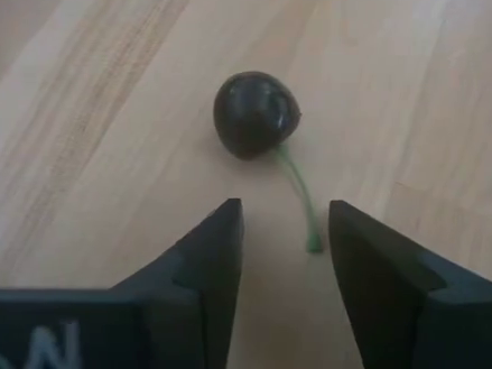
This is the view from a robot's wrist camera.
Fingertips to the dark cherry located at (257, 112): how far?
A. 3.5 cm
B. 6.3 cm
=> A
